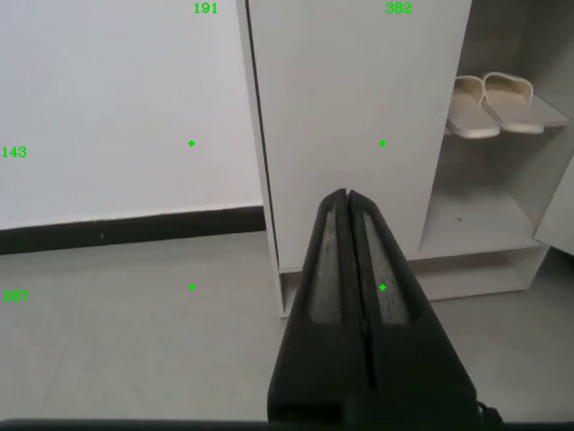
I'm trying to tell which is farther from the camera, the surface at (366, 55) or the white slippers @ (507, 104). The white slippers @ (507, 104)
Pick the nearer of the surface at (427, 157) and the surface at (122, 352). The surface at (427, 157)
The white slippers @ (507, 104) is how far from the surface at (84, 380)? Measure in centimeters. 91 centimetres
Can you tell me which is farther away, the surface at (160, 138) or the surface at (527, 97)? The surface at (160, 138)
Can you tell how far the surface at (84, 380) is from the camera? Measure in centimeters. 74 centimetres
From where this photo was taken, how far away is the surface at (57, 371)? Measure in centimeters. 75 centimetres
